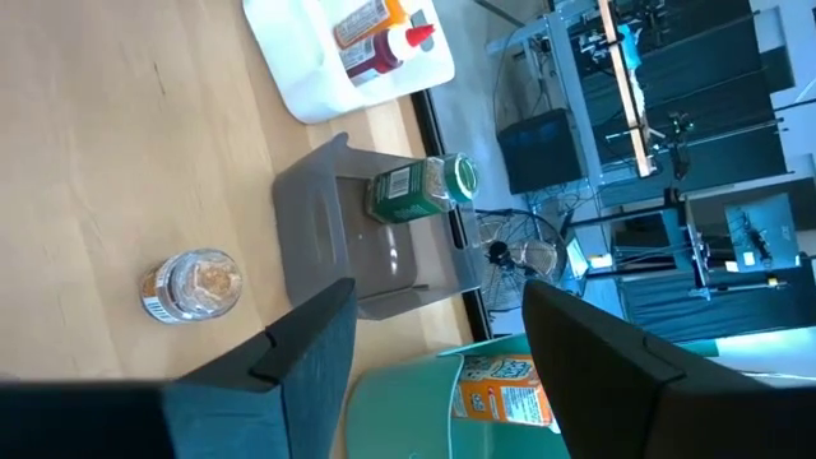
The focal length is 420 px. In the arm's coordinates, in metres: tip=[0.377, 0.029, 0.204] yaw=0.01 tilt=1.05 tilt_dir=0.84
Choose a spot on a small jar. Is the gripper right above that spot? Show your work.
Small jar: pixel (191, 287)
Going straight down, the gripper lands at: (137, 337)
Offset right in the image ≈ 0.003 m
Offset up in the image ≈ 0.024 m
Image right, in the arm's axes = (cos(yaw), sin(yaw)) = (cos(0.01), sin(0.01)) = (1.000, 0.010)
Image up, in the arm's axes = (-sin(yaw), cos(yaw)) = (-0.010, 1.000)
Move = offset right × image right + offset up × image up = 0.003 × (1.000, 0.010) + 0.024 × (-0.010, 1.000) = (0.003, 0.024) m
New position = tip + move = (0.377, 0.029) + (0.003, 0.024) = (0.380, 0.053) m
Distance to move = √(0.003² + 0.024²) = 0.024 m
Lined up (within 0.02 m)? 0.024 ≥ 0.02, so no
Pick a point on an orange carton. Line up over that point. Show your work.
Orange carton: pixel (500, 395)
Going straight down, the gripper lands at: (137, 337)
Offset right in the image ≈ 0.306 m
Offset up in the image ≈ -0.040 m
Image right, in the arm's axes = (cos(yaw), sin(yaw)) = (cos(0.01), sin(0.01)) = (1.000, 0.010)
Image up, in the arm's axes = (-sin(yaw), cos(yaw)) = (-0.010, 1.000)
Move = offset right × image right + offset up × image up = 0.306 × (1.000, 0.010) + (-0.040) × (-0.010, 1.000) = (0.306, -0.037) m
New position = tip + move = (0.377, 0.029) + (0.306, -0.037) = (0.683, -0.008) m
Distance to move = √(0.306² + (-0.037)²) = 0.308 m
Lined up to begin with (within 0.02 m)? 0.308 ≥ 0.02, so no
